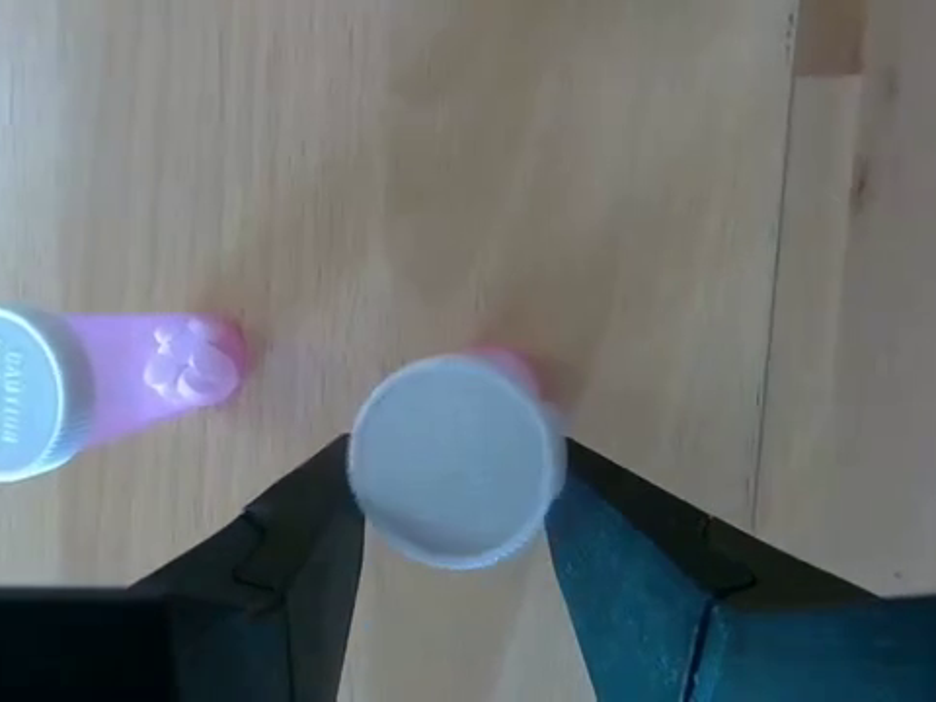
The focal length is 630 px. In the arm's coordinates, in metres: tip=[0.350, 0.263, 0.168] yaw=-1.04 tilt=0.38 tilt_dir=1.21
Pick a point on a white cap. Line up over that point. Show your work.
White cap: at (451, 468)
Where the gripper would land: (466, 466)
Error right in the image ≈ 0.002 m
Error up in the image ≈ 0.005 m
Image right, in the arm's axes = (cos(yaw), sin(yaw)) = (cos(-1.04), sin(-1.04)) = (0.506, -0.862)
Image up, in the arm's axes = (-sin(yaw), cos(yaw)) = (0.862, 0.506)
Move = error right × image right + error up × image up = 0.002 × (0.506, -0.862) + 0.005 × (0.862, 0.506) = (0.005, 0.001) m
Target = tip + move = (0.350, 0.263) + (0.005, 0.001) = (0.355, 0.264) m
Length of the move = √(0.005² + 0.001²) = 0.005 m
Lined up before the move (within 0.02 m)? 0.005 < 0.02, so yes
